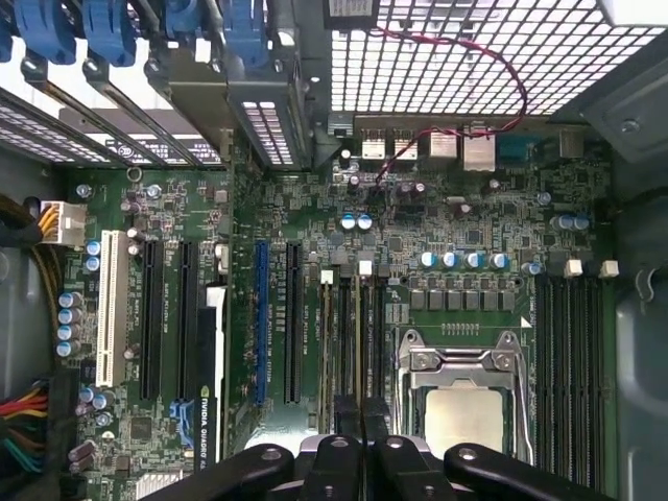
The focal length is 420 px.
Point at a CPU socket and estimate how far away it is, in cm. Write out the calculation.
Pixel: (459, 401)
Endpoints: (396, 395), (527, 396)
Span in pixels = sqrt((527 - 396)^2 + (396 - 395)^2) = 131 px
Actual span: about 7.6 cm
Distance from the camera = focal length * actual span / span in pixels = 420 * 7.6 / 131 = 24.4 cm
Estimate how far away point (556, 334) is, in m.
0.24
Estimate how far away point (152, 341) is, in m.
0.23
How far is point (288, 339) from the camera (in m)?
0.23
